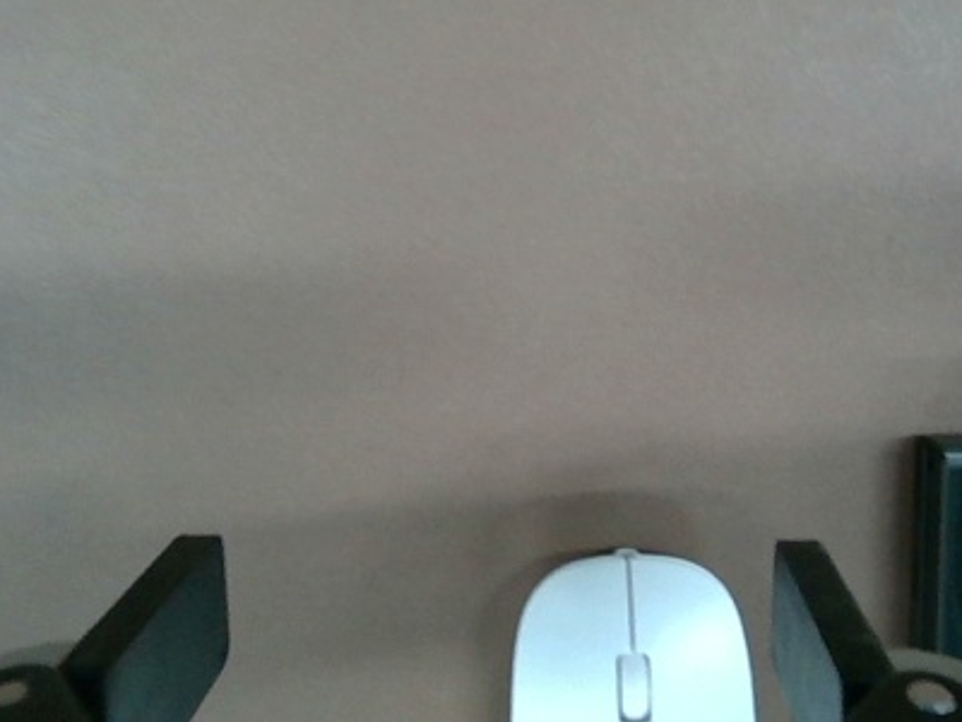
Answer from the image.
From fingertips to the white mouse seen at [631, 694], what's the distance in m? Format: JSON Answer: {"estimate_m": 0.071}
